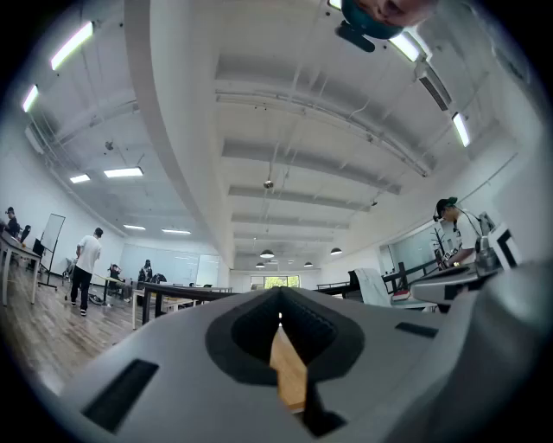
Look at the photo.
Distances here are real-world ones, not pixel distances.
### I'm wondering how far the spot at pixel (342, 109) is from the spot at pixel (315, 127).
About 61.8 centimetres

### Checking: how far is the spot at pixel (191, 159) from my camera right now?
About 130.0 centimetres

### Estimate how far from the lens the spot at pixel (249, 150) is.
About 251.8 centimetres

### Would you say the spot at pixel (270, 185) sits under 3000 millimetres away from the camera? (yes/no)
Yes

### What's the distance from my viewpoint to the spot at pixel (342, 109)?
About 154.7 centimetres

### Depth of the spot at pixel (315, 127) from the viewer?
About 208.5 centimetres

